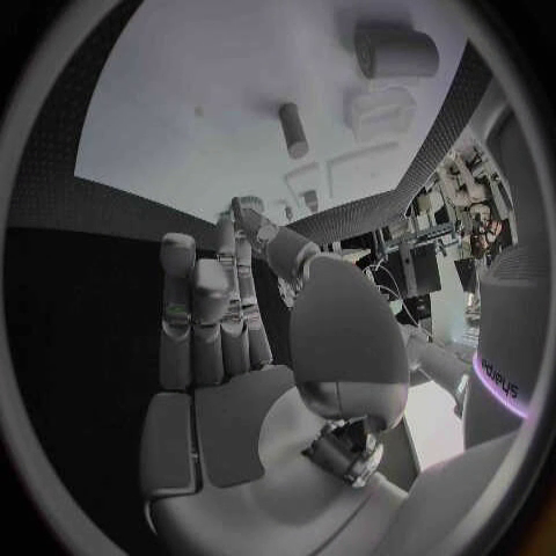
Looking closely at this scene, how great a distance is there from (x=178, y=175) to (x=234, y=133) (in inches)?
2.95

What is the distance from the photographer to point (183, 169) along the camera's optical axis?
13.8 cm

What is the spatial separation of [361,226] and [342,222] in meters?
0.15

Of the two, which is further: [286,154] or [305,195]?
[305,195]

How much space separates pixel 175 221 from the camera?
227 mm

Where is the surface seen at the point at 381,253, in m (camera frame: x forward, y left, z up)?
(1.133, -0.905, 0.167)

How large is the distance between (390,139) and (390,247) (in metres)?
1.23

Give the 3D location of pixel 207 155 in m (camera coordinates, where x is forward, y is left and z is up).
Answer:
(0.135, 0.069, 0.101)

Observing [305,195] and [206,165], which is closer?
[206,165]

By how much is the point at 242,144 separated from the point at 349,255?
59.75 inches

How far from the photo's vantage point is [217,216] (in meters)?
0.26

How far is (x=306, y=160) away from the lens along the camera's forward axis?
180 millimetres

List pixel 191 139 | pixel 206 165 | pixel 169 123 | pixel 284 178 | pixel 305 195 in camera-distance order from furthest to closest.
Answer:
pixel 305 195 → pixel 284 178 → pixel 206 165 → pixel 191 139 → pixel 169 123

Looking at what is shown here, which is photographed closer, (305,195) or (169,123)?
(169,123)

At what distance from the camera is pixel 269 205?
0.901 ft

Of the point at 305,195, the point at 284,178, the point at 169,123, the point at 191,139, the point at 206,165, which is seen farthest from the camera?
the point at 305,195

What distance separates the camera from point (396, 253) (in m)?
1.12

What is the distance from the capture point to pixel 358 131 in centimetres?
13.7

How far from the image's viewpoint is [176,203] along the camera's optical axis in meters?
0.18

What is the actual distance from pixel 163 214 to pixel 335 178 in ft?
0.91

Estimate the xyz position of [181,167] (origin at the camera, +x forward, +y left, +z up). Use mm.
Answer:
(134, 100, 95)

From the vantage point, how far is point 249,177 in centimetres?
18.9

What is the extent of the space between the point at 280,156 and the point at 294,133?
79 millimetres
